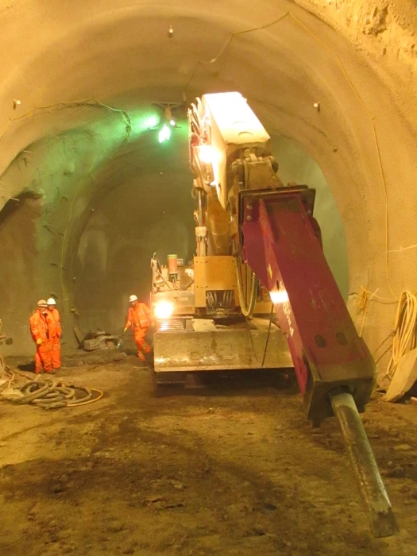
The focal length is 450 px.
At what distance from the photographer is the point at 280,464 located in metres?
3.60

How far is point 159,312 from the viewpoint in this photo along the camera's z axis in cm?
687

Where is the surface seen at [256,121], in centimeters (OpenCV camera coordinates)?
(47, -153, 439)

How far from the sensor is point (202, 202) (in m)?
6.91

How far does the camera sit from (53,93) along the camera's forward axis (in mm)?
6991

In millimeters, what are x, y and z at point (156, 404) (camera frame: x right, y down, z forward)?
(-630, 1547, 5463)

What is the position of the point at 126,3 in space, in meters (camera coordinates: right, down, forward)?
(-1.09, -3.67, 6.06)

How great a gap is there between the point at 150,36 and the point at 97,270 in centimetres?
1017

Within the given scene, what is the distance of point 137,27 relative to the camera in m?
6.55

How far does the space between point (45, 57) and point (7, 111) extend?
902mm

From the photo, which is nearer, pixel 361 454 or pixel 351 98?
pixel 361 454

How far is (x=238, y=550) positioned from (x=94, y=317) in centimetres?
1341

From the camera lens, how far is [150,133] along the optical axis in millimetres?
11805

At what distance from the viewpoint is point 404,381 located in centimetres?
527

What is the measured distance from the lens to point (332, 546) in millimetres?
2474

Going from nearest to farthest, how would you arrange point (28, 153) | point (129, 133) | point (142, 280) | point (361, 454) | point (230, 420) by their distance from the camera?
point (361, 454)
point (230, 420)
point (28, 153)
point (129, 133)
point (142, 280)

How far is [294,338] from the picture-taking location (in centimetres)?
258

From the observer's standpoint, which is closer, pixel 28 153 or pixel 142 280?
pixel 28 153

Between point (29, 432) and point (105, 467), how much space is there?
58.2 inches

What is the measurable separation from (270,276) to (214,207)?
3.39 m

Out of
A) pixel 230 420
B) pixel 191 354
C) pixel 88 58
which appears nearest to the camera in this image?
pixel 230 420

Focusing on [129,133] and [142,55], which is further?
[129,133]

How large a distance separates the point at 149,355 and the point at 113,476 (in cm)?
707
